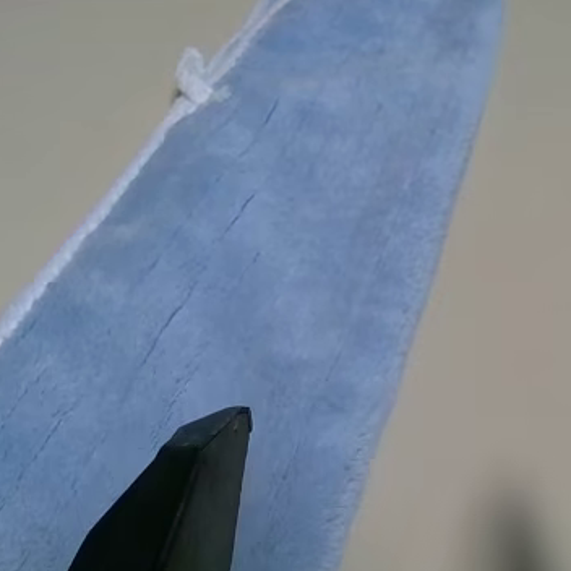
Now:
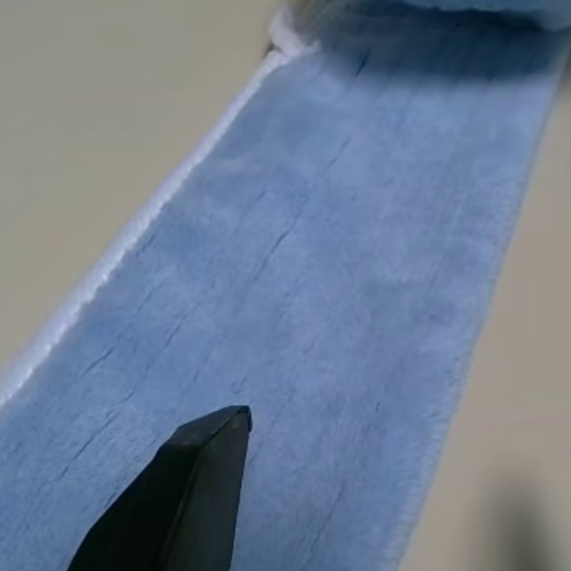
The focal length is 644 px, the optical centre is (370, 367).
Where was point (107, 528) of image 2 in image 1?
on the gripper
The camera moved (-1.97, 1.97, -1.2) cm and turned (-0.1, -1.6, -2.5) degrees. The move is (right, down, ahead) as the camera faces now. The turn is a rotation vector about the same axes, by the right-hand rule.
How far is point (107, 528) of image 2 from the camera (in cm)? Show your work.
In image 1: it moves with the camera, so can't triangulate
Estimated depth ≈ 8.0 cm
